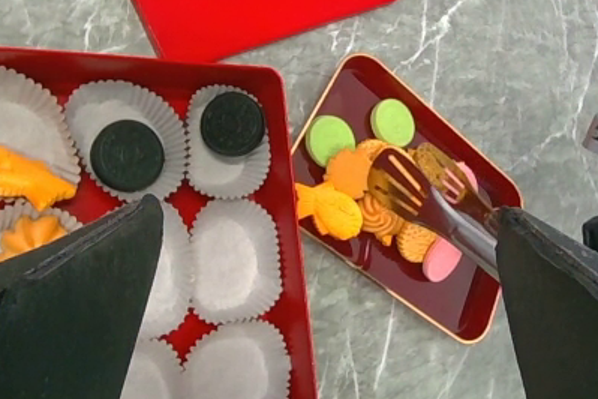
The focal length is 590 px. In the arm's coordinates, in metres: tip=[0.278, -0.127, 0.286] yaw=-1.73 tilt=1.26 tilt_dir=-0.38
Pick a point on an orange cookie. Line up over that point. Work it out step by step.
Orange cookie: at (346, 171)
Where the gripper would land: (92, 282)
Offset right in the picture ≈ 0.170 m
Offset up in the picture ≈ 0.094 m
Picture right, in the arm's axes = (cos(yaw), sin(yaw)) = (cos(-1.73), sin(-1.73)) = (-0.159, -0.987)
Picture up, in the arm's axes = (-sin(yaw), cos(yaw)) = (0.987, -0.159)
Move = offset right × picture right + offset up × picture up = 0.170 × (-0.159, -0.987) + 0.094 × (0.987, -0.159) = (0.066, -0.183) m
Goal = tip + move = (0.278, -0.127) + (0.066, -0.183) = (0.344, -0.310) m
Distance to move = √(0.066² + (-0.183)²) = 0.195 m
Lined up already (within 0.02 m)? 0.195 ≥ 0.02, so no
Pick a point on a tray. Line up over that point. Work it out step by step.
Tray: at (60, 71)
Where the gripper would land: (92, 282)
Offset right in the picture ≈ -0.043 m
Offset up in the picture ≈ 0.117 m
Picture right, in the arm's axes = (cos(yaw), sin(yaw)) = (cos(-1.73), sin(-1.73)) = (-0.159, -0.987)
Picture up, in the arm's axes = (-sin(yaw), cos(yaw)) = (0.987, -0.159)
Move = offset right × picture right + offset up × picture up = -0.043 × (-0.159, -0.987) + 0.117 × (0.987, -0.159) = (0.122, 0.024) m
Goal = tip + move = (0.278, -0.127) + (0.122, 0.024) = (0.400, -0.103) m
Distance to move = √(0.122² + 0.024²) = 0.124 m
Lined up already (within 0.02 m)? 0.124 ≥ 0.02, so no
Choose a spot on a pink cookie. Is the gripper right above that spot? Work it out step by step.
Pink cookie: at (436, 270)
Where the gripper would land: (92, 282)
Offset right in the picture ≈ 0.268 m
Offset up in the picture ≈ 0.025 m
Picture right, in the arm's axes = (cos(yaw), sin(yaw)) = (cos(-1.73), sin(-1.73)) = (-0.159, -0.987)
Picture up, in the arm's axes = (-sin(yaw), cos(yaw)) = (0.987, -0.159)
Move = offset right × picture right + offset up × picture up = 0.268 × (-0.159, -0.987) + 0.025 × (0.987, -0.159) = (-0.018, -0.268) m
Goal = tip + move = (0.278, -0.127) + (-0.018, -0.268) = (0.260, -0.395) m
Distance to move = √((-0.018)² + (-0.268)²) = 0.269 m
Lined up (within 0.02 m)? 0.269 ≥ 0.02, so no
